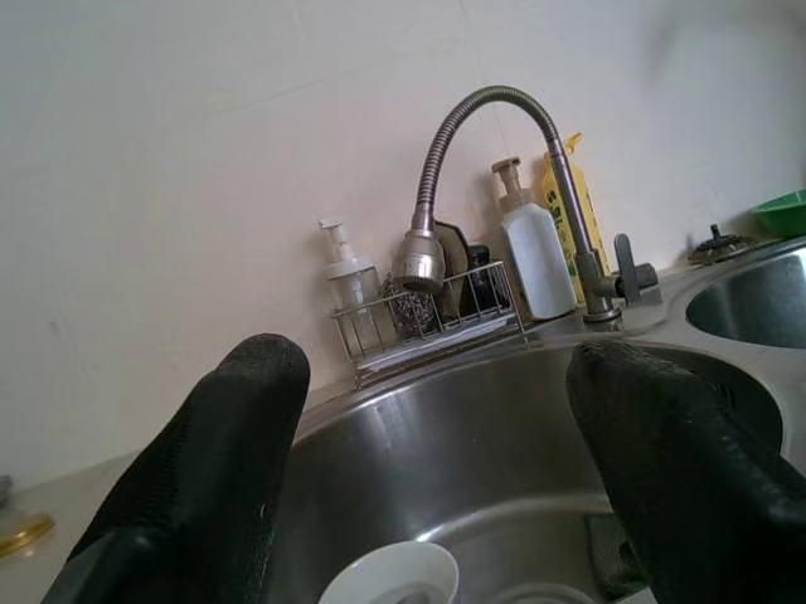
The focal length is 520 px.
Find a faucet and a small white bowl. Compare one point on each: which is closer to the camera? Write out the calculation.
Faucet: pixel (418, 267), depth ≈ 37.5 cm
Small white bowl: pixel (409, 571), depth ≈ 43.6 cm
Compare the depths: 37.5 < 43.6
Closer: faucet
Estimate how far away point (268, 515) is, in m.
0.08
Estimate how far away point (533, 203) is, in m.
0.59
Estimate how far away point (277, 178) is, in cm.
60.1
